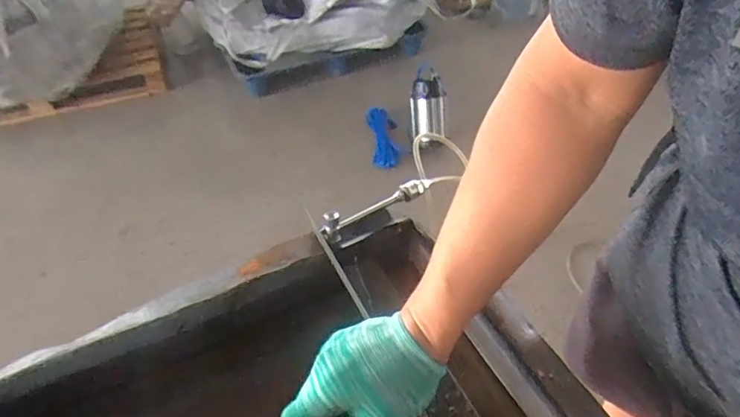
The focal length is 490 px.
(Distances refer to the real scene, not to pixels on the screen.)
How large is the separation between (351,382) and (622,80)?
0.974 feet

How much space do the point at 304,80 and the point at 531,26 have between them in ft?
3.93

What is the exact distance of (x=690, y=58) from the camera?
281 millimetres

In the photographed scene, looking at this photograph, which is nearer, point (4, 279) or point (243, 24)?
point (4, 279)

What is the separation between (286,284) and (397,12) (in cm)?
176.8

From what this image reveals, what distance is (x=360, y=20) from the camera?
79.70 inches

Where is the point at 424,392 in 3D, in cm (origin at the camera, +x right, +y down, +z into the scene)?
(4.3, 14.5, 38.4)

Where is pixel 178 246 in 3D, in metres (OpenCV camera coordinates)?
(-0.645, 0.126, 1.635)

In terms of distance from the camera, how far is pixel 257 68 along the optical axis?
2.03 meters

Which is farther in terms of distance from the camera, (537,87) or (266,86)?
(266,86)

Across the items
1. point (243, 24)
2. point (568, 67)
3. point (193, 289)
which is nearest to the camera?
point (568, 67)

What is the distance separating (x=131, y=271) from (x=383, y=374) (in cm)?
137.1

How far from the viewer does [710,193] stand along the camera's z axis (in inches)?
11.81

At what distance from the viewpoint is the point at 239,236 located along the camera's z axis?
1.69 meters

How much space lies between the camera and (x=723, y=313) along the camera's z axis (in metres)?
0.38

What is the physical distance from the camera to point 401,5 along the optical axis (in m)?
2.06

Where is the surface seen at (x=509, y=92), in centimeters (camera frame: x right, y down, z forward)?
(10.8, -9.0, 37.6)

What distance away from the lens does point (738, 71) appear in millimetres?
229

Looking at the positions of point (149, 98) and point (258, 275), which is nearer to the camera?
point (258, 275)

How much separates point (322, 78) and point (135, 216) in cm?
94.8

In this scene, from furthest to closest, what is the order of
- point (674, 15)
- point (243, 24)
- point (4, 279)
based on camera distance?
point (243, 24)
point (4, 279)
point (674, 15)

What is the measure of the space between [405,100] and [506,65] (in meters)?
0.60

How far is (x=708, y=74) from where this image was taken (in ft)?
0.91
